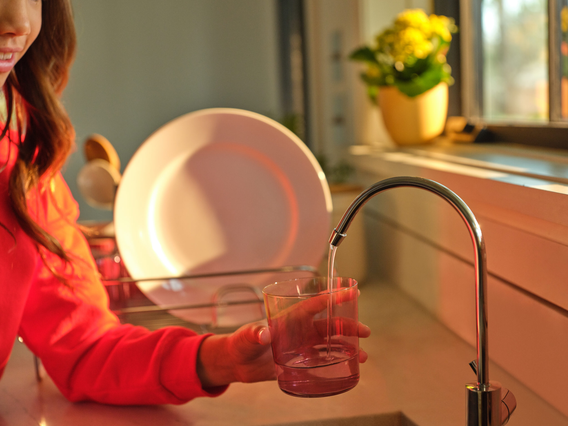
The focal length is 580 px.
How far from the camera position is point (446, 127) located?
1.65 meters

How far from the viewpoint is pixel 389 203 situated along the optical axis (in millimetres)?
1271

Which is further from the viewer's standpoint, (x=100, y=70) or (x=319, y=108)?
(x=100, y=70)

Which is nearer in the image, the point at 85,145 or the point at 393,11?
the point at 85,145

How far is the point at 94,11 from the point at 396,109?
6.77 feet

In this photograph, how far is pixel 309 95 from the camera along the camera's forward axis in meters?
2.66

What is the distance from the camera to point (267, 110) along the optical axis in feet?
10.0

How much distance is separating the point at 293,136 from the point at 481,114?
0.89 meters

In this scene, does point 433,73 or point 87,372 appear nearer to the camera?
point 87,372

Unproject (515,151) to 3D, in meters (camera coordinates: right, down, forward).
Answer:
(0.46, -0.12, 1.16)

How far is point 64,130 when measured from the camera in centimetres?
82

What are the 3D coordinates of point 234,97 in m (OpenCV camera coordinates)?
(-0.26, -0.61, 3.05)

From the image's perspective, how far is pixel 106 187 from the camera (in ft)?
3.72

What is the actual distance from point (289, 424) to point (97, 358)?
27cm

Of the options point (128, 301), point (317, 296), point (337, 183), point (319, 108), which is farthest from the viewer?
point (319, 108)

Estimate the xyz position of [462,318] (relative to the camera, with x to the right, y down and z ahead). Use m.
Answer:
(0.28, 0.17, 0.90)

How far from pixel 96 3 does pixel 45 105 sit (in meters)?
2.42

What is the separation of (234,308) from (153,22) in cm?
242

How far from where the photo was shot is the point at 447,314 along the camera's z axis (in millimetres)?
963

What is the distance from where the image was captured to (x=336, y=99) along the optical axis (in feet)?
6.78

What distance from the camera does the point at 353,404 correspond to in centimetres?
66

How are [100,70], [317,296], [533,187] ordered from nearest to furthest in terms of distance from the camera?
[317,296] → [533,187] → [100,70]

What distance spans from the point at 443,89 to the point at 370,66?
8.7 inches
